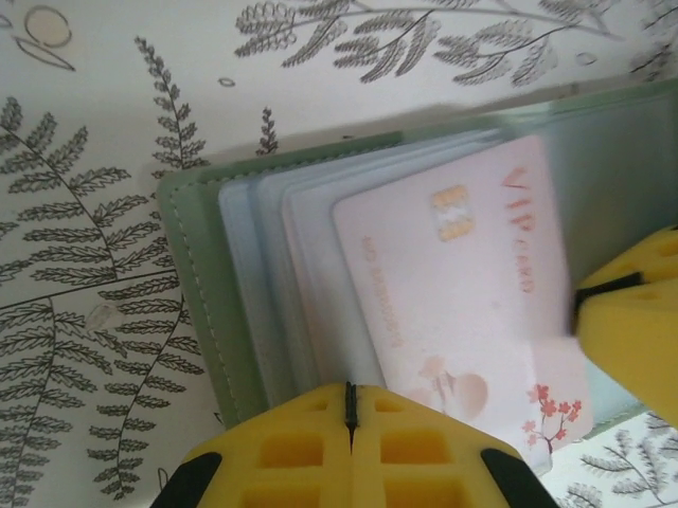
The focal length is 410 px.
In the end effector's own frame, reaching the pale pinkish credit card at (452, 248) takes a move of 2.4 cm to the right, 3.1 cm up and 1.9 cm forward.
